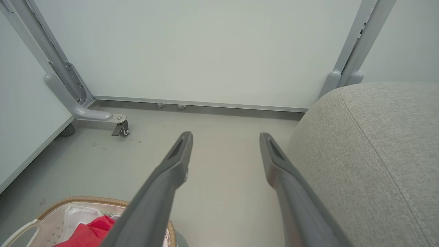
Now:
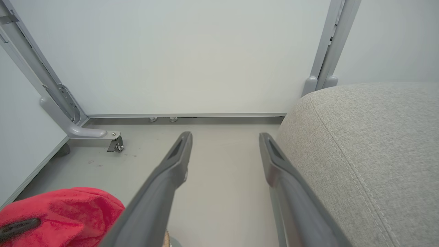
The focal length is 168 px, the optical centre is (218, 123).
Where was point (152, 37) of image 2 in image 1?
[165, 15]
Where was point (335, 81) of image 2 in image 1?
[360, 77]
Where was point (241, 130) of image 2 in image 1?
[252, 124]
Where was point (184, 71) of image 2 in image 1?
[196, 55]
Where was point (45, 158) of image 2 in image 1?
[48, 137]
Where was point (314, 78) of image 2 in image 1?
[338, 72]
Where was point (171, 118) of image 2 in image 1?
[179, 106]
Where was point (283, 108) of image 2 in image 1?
[298, 103]
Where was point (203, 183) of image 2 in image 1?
[208, 176]
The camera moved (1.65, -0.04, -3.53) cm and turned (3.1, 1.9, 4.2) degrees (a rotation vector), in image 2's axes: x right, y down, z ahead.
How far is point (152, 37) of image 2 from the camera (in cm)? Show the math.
Match in image 1: (165, 15)
Lens distortion: small
Corrected for the turn = (165, 15) rotated by (-3.1, -1.9, -4.2) degrees = (153, 30)
Disparity in y = 30 − 37 = -7 px, too small to triangulate
Estimated depth ≈ 52.2 cm
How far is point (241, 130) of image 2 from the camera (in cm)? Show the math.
Match in image 1: (252, 124)
Lens distortion: small
Corrected for the turn = (252, 124) rotated by (-3.1, -1.9, -4.2) degrees = (247, 131)
Disparity in x = 247 − 241 = 6 px, too small to triangulate
Estimated depth ≈ 73.1 cm
